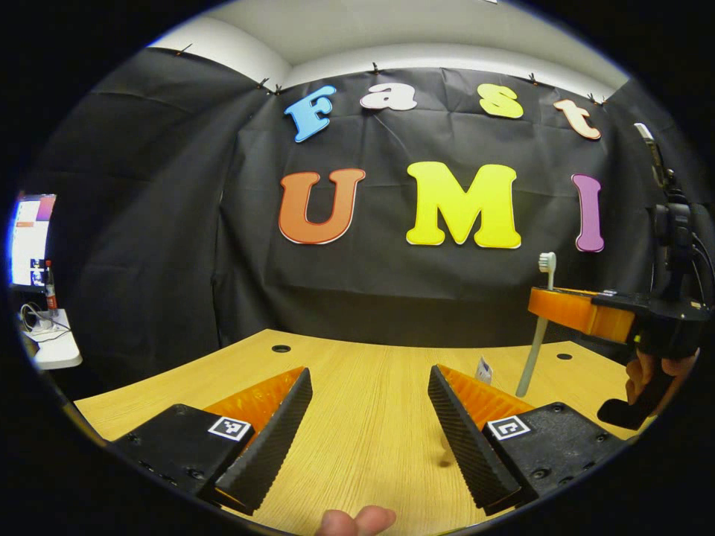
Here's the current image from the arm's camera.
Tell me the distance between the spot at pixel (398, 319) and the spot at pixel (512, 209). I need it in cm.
Just about 50.9 centimeters.
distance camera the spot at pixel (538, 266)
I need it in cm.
Roughly 56.1 centimeters.
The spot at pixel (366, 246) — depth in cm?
67.4 centimeters from the camera.
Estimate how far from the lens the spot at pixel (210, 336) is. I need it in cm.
It's roughly 69.6 centimeters from the lens.
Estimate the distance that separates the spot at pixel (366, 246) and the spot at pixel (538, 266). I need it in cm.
About 52.5 centimeters apart.
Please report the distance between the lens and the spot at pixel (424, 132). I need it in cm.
Depth: 64.3 centimeters.
